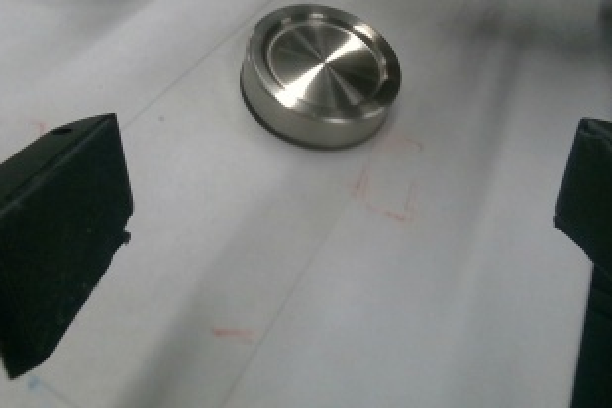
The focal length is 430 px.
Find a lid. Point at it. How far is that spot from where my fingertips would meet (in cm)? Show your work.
Where the fingertips would meet: at (336, 151), depth ~ 10.8 cm
Lid: at (321, 74), depth ~ 18.9 cm
Forward = object depth - fingertip depth = 18.9 - 10.8 = 8.1 cm
Right of the fingertips ~ -0.3 cm
Down from the fingertips ~ -3.8 cm
Total distance = sqrt(forward**2 + right**2 + down**2) = sqrt(8.1**2 + (-0.3)**2 + (-3.8)**2) = 9.0 cm
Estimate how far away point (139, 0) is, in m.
0.211
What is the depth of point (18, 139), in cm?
16.0
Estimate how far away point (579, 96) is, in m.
0.257
